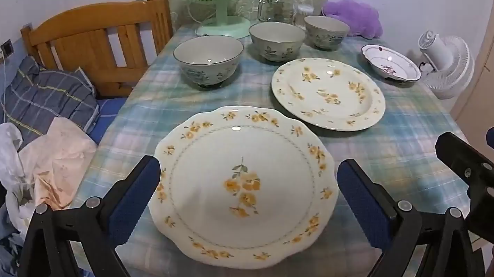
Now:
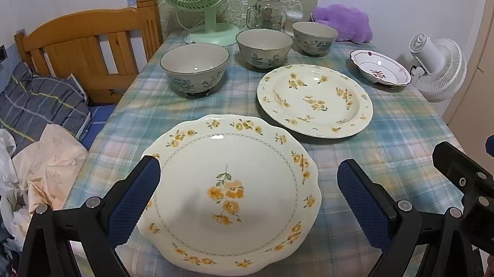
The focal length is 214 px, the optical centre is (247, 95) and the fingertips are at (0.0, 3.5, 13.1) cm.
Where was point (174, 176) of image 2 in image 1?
[189, 168]
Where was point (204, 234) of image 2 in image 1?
[221, 227]
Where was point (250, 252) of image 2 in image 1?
[267, 244]
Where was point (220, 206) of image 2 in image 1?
[236, 199]
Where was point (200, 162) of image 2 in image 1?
[216, 154]
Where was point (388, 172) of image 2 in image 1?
[400, 166]
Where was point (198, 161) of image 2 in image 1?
[213, 153]
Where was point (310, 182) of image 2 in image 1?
[327, 174]
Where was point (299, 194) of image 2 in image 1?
[316, 186]
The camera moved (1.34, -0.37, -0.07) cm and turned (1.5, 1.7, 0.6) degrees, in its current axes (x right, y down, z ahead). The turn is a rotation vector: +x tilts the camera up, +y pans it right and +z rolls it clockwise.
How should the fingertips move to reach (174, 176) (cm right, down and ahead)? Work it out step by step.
Same point in image 1: (189, 168)
Lens distortion: too large to triangulate
Depth ≈ 24.1 cm
Right of the camera ≈ -9.1 cm
Down from the camera ≈ 10.0 cm
Offset = (right, down, depth) - fingertips = (-9.1, 10.0, 24.1) - (0.0, 3.5, 13.1) = (-9.1, 6.5, 11.0) cm
Is that point where the fingertips would close? no
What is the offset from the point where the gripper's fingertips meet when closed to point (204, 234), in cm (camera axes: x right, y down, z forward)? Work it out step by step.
Same point in image 1: (221, 227)
Lens distortion: too large to triangulate
Depth ≈ 18.6 cm
Right of the camera ≈ -4.5 cm
Down from the camera ≈ 14.5 cm
Offset = (right, down, depth) - fingertips = (-4.5, 14.5, 18.6) - (0.0, 3.5, 13.1) = (-4.5, 11.0, 5.5) cm
Is that point where the fingertips would close? no
